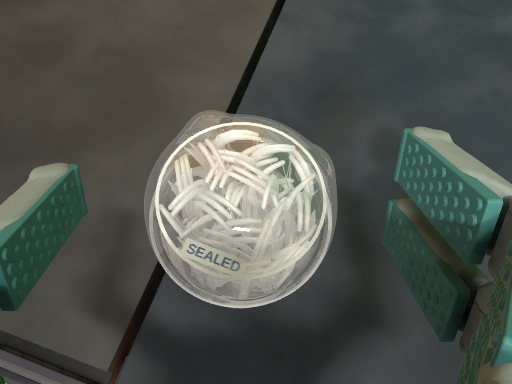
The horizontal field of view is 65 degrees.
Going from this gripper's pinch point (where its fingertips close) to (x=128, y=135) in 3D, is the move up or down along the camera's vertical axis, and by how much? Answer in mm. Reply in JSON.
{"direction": "up", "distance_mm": 35}

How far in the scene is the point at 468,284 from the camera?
105mm

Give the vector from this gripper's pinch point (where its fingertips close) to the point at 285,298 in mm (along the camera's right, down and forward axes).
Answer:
(20, 51, 69)

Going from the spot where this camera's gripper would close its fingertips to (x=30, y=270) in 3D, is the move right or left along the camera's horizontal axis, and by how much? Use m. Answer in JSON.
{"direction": "left", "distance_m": 0.052}

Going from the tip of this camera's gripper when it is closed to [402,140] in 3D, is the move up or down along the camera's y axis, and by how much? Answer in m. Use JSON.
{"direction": "up", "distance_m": 0.018}

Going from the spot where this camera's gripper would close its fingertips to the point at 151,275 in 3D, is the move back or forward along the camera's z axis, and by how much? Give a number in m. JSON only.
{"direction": "forward", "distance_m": 0.071}

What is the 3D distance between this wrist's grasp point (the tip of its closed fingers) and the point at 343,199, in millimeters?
107

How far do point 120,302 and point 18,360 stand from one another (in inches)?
1.98

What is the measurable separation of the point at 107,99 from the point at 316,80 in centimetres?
13.0

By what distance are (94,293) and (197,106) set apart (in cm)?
12.1

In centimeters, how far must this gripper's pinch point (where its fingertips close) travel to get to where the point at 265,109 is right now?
12.6

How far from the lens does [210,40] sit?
26.5 cm

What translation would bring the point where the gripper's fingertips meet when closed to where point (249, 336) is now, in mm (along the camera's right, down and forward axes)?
(2, 67, 61)

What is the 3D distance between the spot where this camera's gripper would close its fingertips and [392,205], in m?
0.053

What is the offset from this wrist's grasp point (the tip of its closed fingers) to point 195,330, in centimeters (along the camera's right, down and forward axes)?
(-2.4, 6.5, 6.1)

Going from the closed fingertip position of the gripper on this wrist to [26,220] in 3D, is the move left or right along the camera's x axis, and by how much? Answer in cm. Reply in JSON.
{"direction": "left", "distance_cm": 5.2}

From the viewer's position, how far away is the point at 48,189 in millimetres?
114

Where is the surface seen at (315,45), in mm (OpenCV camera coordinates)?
(40, -98, 267)

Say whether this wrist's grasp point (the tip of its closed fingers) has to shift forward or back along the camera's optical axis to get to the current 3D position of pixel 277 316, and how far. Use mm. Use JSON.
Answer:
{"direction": "forward", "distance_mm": 65}

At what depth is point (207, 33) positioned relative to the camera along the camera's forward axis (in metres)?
0.267
